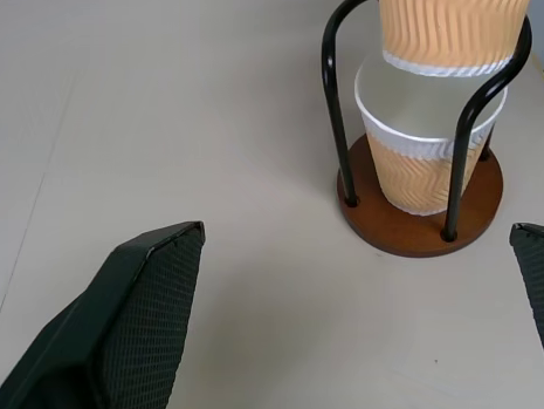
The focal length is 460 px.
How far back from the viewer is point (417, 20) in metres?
0.172

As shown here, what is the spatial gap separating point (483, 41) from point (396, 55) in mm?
36

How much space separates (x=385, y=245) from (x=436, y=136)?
80 millimetres

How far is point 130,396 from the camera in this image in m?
0.069

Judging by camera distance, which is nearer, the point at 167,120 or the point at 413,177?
the point at 413,177

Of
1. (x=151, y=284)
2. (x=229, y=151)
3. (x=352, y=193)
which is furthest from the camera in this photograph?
(x=229, y=151)

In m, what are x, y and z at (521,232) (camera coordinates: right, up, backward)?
(0.055, -0.006, -0.097)

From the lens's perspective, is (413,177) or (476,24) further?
(413,177)

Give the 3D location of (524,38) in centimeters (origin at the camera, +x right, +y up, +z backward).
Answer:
(10.3, 6.8, -18.0)

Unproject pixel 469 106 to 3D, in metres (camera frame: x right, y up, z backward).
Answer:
(0.080, 0.040, -0.181)

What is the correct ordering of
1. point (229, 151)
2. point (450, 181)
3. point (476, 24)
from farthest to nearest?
1. point (229, 151)
2. point (450, 181)
3. point (476, 24)

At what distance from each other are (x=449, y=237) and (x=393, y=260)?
3.7 cm

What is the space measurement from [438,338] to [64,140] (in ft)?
1.100

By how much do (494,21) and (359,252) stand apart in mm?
160

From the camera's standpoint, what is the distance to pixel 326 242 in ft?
0.969

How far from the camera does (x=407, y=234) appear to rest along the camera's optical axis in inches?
10.91

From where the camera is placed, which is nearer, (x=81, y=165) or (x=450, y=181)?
(x=450, y=181)

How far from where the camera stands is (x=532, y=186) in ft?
0.928

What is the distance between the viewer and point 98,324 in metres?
0.064

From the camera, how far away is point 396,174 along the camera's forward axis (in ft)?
0.791

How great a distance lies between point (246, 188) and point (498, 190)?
0.552 feet

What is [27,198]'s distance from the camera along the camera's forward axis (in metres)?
0.378

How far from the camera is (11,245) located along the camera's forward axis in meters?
0.357
